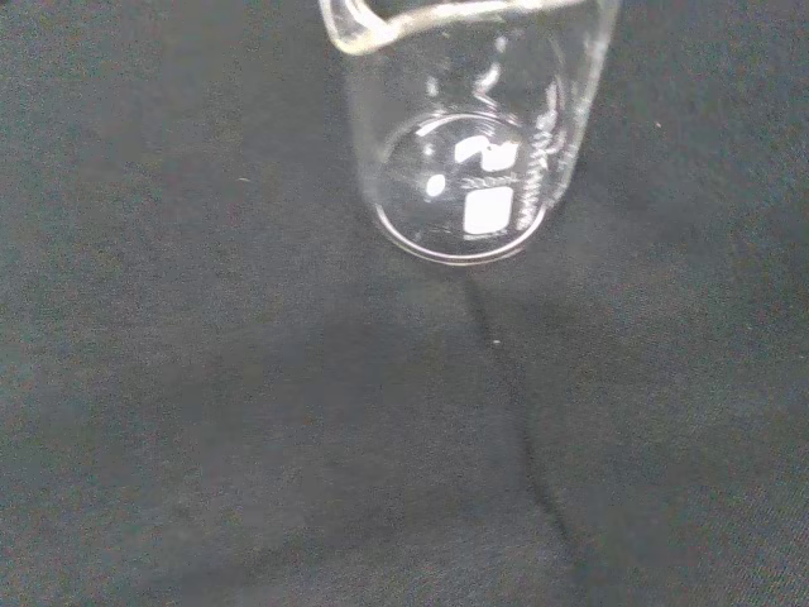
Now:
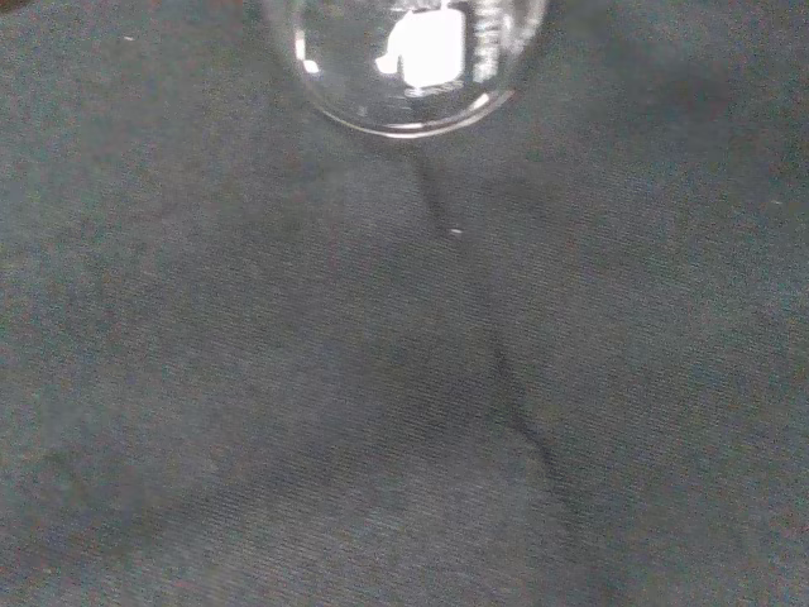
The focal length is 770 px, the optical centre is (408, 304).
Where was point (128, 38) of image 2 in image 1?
[243, 179]
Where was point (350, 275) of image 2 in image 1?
[411, 373]
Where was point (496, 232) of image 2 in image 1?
[527, 343]
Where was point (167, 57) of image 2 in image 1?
[270, 195]
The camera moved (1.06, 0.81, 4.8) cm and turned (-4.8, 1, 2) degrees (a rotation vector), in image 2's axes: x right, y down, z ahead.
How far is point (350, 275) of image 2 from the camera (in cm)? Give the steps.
Same point in image 1: (411, 373)
Lens distortion: small
With the camera's turn undone = (411, 373) rotated by (4.8, -1, -2) degrees = (399, 308)
Parallax in x = 399 - 350 = 49 px
Pixels from centre = 399 - 408 = -9 px
Depth = (focal length × move right - pixels from centre × move ahead) / parallax = (770 × 1.06 - (-9) × 4.8) / 49 = (816.2 - (-43.2)) / 49 = 859.4 / 49 = 17.5 cm
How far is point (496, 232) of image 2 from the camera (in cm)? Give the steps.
Same point in image 1: (527, 343)
Lens distortion: small
With the camera's turn undone = (527, 343) rotated by (4.8, -1, -2) degrees = (513, 275)
Parallax in y = 275 - 232 = 43 px
Pixels from centre = 275 - 304 = -29 px
Depth = (focal length × move down - pixels from centre × move ahead) / parallax = (770 × 0.81 - (-29) × 4.8) / 43 = (623.7 - (-139.2)) / 43 = 762.9 / 43 = 17.7 cm
